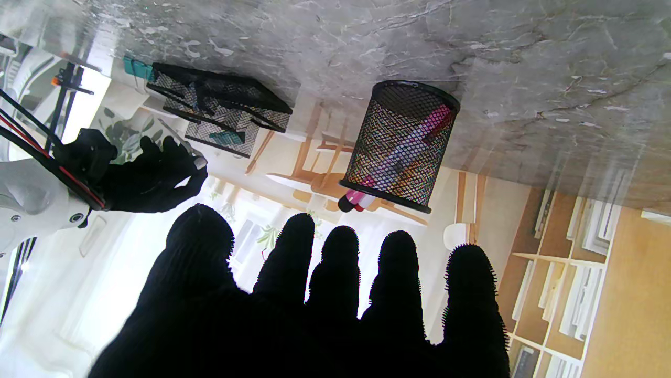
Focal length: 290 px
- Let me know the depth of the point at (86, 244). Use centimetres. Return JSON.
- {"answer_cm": 94.0}
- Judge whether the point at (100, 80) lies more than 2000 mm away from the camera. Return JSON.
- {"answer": false}
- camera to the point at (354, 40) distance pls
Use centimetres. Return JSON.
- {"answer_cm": 20.0}
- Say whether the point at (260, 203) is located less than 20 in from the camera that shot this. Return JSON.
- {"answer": false}
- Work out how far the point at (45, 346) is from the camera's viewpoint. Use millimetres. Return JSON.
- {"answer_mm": 856}
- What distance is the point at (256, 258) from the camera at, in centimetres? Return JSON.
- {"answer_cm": 65.0}
